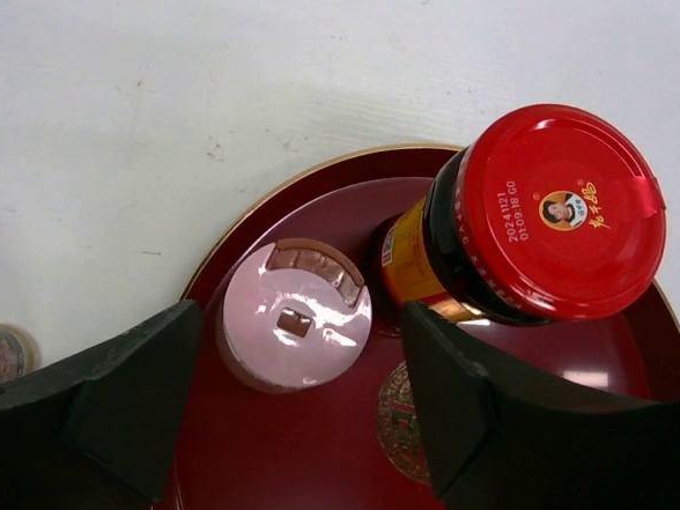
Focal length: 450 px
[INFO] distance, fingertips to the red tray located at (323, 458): 0.12 metres.
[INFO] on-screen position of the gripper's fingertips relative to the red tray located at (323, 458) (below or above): Above.
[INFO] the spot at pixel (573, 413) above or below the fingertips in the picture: Below.
